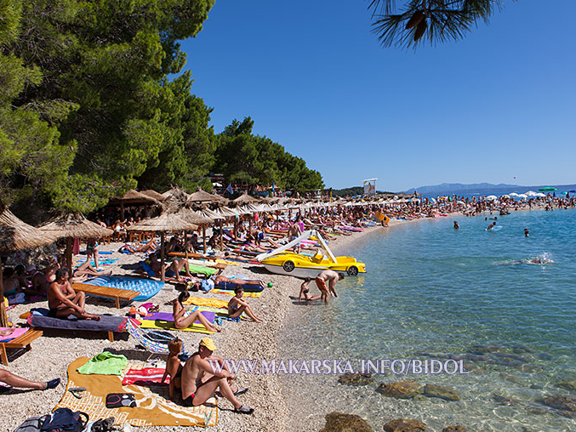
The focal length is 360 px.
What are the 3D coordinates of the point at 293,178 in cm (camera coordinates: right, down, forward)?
(85, -530, 5084)

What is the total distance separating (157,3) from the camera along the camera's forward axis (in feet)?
32.1

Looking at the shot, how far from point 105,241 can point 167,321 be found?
11.2 m

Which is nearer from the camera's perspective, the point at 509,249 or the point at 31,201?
the point at 31,201

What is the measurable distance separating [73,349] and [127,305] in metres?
2.53

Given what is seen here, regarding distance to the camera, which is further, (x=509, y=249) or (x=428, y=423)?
(x=509, y=249)

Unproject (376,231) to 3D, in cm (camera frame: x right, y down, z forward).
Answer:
(813, 145, 3317)

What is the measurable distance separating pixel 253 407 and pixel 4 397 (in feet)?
10.2

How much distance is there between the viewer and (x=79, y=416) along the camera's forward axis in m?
4.14

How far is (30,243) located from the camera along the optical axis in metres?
6.55

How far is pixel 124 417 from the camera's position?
4.43 m

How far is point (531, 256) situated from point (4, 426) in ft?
75.2

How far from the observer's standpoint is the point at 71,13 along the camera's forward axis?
866cm

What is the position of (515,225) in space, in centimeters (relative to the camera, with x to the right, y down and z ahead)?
(2402, 104, 3792)

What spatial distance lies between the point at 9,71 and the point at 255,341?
6737 millimetres

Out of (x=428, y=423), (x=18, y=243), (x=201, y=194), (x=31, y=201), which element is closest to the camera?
(x=428, y=423)

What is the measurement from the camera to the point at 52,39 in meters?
8.49

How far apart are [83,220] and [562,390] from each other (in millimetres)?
10831

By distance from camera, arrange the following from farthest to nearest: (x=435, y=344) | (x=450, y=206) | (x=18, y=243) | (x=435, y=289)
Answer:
(x=450, y=206) → (x=435, y=289) → (x=435, y=344) → (x=18, y=243)

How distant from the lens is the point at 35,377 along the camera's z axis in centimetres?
506

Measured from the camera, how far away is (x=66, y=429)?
155 inches

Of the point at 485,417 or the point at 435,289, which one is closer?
the point at 485,417

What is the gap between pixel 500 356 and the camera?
24.1ft
